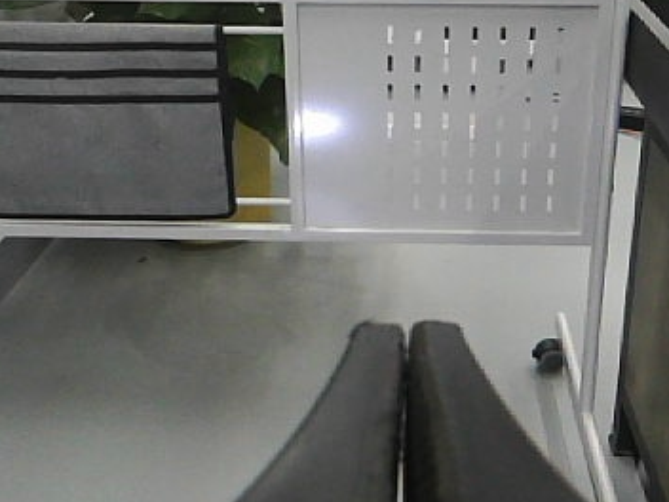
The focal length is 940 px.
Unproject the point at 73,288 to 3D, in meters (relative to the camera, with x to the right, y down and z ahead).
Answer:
(-0.565, 0.077, 2.116)

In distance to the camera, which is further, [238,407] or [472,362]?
[238,407]

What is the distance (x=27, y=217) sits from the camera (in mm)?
1439

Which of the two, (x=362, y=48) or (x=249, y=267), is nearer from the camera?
(x=362, y=48)

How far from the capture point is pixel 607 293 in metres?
2.011

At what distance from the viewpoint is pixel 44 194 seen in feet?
4.642

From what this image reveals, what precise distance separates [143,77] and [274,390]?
686 millimetres

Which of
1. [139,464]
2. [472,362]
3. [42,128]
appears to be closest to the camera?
[472,362]

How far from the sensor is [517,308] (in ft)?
6.501

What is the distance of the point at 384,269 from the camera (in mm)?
2152

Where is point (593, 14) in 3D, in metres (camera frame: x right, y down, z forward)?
(0.345, -0.315, 1.214)

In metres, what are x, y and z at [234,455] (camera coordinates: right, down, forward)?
(-0.162, 0.332, 1.604)

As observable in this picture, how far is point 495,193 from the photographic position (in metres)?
1.354

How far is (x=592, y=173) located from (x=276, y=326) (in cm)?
84.2

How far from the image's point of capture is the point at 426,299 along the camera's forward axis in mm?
2026

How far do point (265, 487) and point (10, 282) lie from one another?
2144mm

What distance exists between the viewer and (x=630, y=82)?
1.217 m

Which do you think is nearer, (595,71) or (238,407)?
(595,71)

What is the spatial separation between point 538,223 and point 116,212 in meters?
0.621

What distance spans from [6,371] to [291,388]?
21.16 inches

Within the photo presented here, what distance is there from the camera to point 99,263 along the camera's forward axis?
2.211 m

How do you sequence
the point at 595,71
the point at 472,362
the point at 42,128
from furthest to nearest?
1. the point at 42,128
2. the point at 595,71
3. the point at 472,362

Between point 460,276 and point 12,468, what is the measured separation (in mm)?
990
